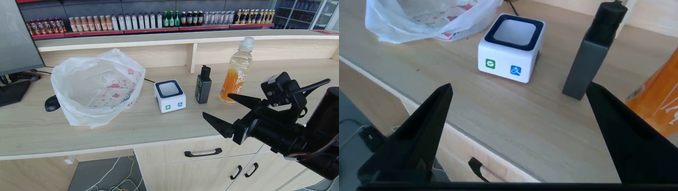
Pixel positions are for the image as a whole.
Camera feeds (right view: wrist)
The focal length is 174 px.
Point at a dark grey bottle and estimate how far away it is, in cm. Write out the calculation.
Pixel: (593, 53)
Edges: (582, 39), (607, 52)
Size in the image = sqrt((607 - 582)^2 + (52 - 39)^2) = 28 px
Actual size ≈ 3.3 cm
Depth = focal length * actual size / size in the image = 174 * 3.3 / 28 = 20.5 cm
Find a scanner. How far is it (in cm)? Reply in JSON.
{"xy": [511, 48], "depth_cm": 27.0}
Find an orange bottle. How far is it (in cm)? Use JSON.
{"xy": [659, 100], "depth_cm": 19.6}
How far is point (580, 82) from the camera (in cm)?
25.2
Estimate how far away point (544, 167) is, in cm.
21.5
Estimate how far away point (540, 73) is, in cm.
32.5
